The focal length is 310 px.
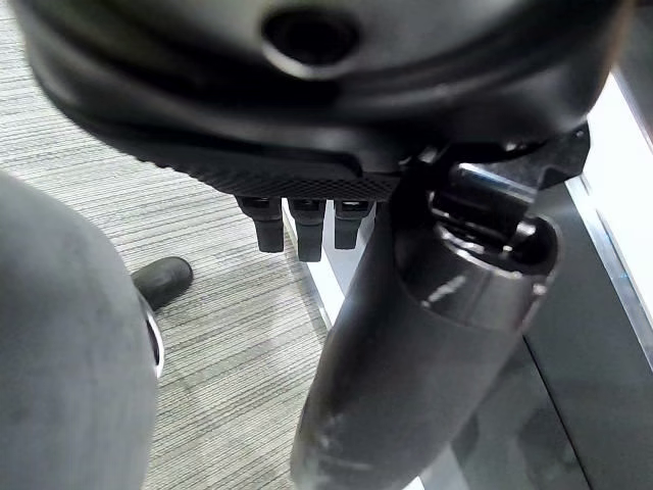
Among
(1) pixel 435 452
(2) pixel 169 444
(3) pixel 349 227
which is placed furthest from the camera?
(2) pixel 169 444

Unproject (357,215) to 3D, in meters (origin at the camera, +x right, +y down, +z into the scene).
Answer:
(0.007, -0.018, 0.131)

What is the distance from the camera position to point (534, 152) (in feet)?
0.184

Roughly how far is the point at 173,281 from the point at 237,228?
0.459ft

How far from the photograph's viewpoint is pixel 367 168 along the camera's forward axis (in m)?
0.062

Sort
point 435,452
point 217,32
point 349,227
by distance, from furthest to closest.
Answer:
point 349,227
point 435,452
point 217,32

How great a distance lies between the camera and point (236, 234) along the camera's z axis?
0.567 m

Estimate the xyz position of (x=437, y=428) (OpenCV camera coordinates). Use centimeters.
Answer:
(2.2, 3.9, 7.1)

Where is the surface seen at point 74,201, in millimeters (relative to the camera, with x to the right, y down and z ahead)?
(-428, -90, 499)

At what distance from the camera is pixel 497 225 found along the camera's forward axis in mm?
57

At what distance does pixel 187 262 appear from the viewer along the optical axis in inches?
20.79

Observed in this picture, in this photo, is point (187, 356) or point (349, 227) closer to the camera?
point (349, 227)

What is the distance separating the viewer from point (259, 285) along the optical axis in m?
0.565

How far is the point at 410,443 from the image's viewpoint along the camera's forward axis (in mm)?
74

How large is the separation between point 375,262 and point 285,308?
0.526 meters

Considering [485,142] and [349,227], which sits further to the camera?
[349,227]

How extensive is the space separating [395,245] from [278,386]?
55.2 centimetres

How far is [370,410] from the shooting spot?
7.3 cm

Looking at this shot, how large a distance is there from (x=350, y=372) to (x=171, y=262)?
1.704 ft

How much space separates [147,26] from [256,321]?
21.52 inches

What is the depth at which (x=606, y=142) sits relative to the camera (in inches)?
6.07

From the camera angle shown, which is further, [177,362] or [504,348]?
[177,362]

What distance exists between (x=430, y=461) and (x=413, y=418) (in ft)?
0.058
